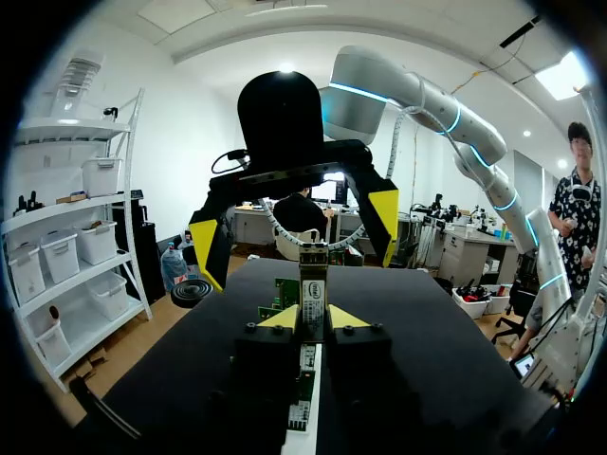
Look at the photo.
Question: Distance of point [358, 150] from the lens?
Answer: roughly 0.155m

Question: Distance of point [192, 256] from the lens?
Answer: roughly 1.234m

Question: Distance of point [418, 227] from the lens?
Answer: roughly 2.437m

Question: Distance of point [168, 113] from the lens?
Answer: roughly 1.526m

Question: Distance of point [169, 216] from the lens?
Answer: roughly 1.898m

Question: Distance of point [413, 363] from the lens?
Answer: roughly 0.263m

